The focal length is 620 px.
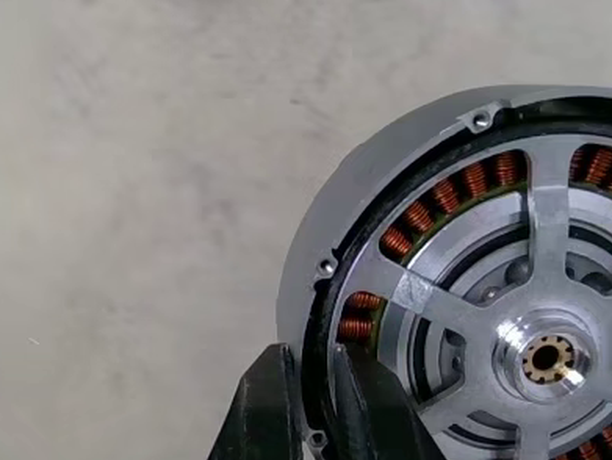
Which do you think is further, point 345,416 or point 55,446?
point 55,446

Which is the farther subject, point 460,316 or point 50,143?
point 50,143

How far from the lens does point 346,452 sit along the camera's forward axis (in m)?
0.077

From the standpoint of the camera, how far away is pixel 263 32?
177 mm

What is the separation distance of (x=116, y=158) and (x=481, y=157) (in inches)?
4.41

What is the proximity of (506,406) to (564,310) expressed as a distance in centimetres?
1.7

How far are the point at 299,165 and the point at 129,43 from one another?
0.063 m

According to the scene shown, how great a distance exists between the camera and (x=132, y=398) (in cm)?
15.6

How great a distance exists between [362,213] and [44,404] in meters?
0.110

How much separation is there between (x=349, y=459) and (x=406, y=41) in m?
0.128

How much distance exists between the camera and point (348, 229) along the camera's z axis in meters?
0.094

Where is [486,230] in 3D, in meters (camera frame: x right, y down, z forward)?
(0.027, 0.000, 0.097)

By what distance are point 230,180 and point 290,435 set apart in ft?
0.342

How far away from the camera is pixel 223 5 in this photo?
0.589 feet

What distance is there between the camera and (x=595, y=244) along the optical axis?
3.94 inches

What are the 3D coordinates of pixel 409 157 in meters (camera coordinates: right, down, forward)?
(0.015, -0.010, 0.092)

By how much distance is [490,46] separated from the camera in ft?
0.559

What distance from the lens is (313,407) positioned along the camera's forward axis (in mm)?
97

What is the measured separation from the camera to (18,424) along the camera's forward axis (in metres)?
0.154

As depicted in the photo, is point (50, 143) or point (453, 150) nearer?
point (453, 150)

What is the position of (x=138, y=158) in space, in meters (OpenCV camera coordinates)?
(-0.047, -0.020, 0.172)
